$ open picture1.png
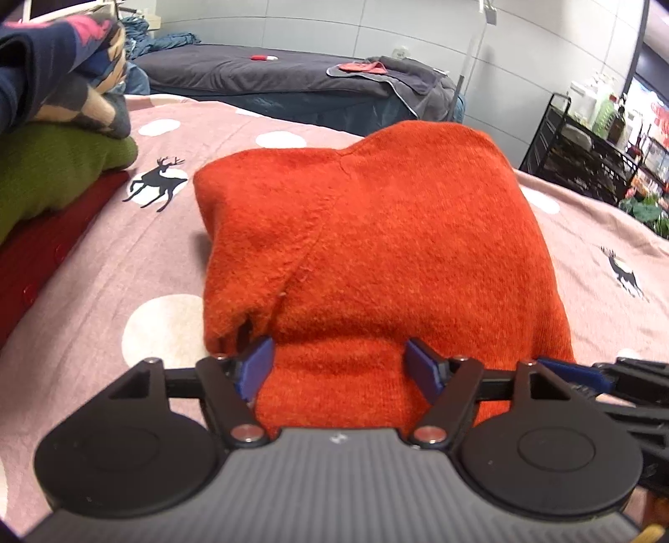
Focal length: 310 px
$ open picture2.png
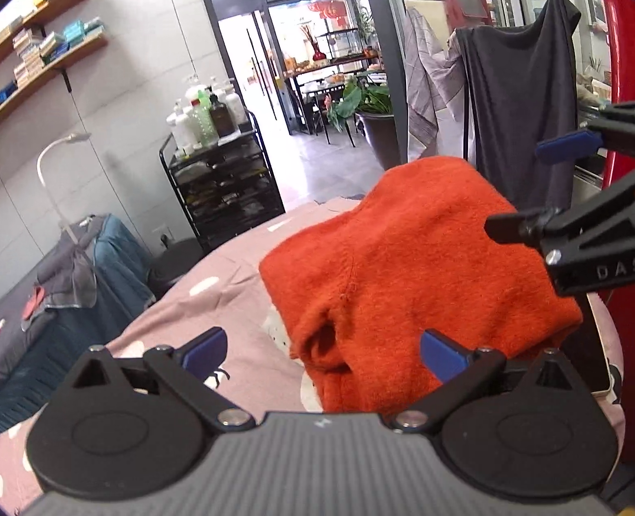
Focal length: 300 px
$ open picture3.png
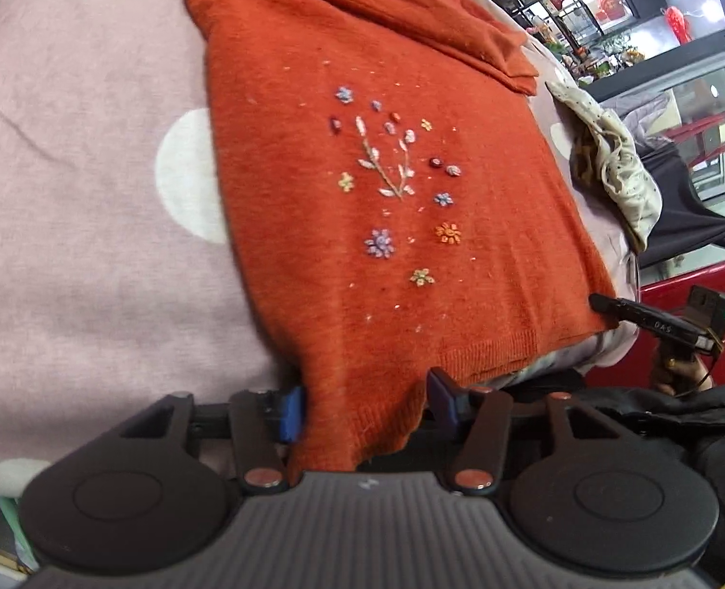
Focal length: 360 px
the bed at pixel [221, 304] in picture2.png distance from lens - 450 mm
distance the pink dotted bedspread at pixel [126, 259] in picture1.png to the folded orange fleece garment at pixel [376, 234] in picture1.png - 178 mm
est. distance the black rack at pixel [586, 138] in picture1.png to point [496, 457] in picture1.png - 1075 mm
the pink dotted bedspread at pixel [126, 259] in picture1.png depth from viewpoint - 190 mm
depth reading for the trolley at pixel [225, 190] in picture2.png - 968 mm
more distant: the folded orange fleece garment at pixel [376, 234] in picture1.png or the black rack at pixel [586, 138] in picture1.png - The black rack
